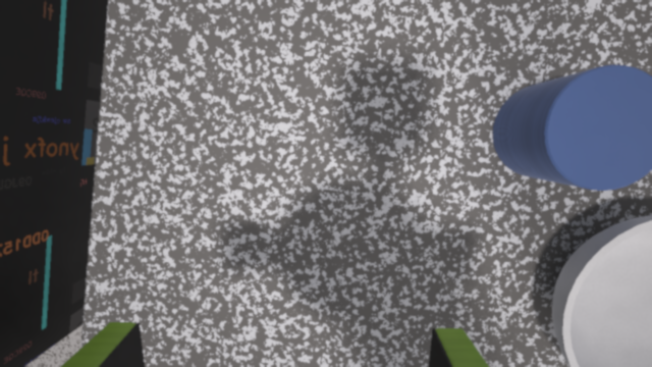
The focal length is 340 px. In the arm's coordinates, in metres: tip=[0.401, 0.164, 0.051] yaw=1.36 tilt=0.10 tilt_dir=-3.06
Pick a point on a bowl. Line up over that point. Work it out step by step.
Bowl: at (607, 299)
Spot straight below the gripper: (312, 248)
Error right in the image ~ 0.146 m
Error up in the image ~ -0.021 m
Image right, in the arm's axes = (cos(yaw), sin(yaw)) = (cos(1.36), sin(1.36)) = (0.209, 0.978)
Image up, in the arm's axes = (-sin(yaw), cos(yaw)) = (-0.978, 0.209)
Move = error right * image right + error up * image up = 0.146 * (0.209, 0.978) + (-0.021) * (-0.978, 0.209) = (0.051, 0.138) m
Goal = tip + move = (0.401, 0.164) + (0.051, 0.138) = (0.452, 0.302) m
Distance to move = sqrt(0.051**2 + 0.138**2) = 0.147 m
Lined up before the move (within 0.02 m)? 0.147 >= 0.02, so no
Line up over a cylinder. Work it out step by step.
Cylinder: at (580, 128)
Spot straight below the gripper: (312, 248)
Error right in the image ~ 0.097 m
Error up in the image ~ 0.060 m
Image right, in the arm's axes = (cos(yaw), sin(yaw)) = (cos(1.36), sin(1.36)) = (0.209, 0.978)
Image up, in the arm's axes = (-sin(yaw), cos(yaw)) = (-0.978, 0.209)
Move = error right * image right + error up * image up = 0.097 * (0.209, 0.978) + 0.060 * (-0.978, 0.209) = (-0.038, 0.107) m
Goal = tip + move = (0.401, 0.164) + (-0.038, 0.107) = (0.363, 0.271) m
Distance to move = sqrt((-0.038)**2 + 0.107**2) = 0.114 m
Lined up before the move (within 0.02 m)? 0.114 >= 0.02, so no
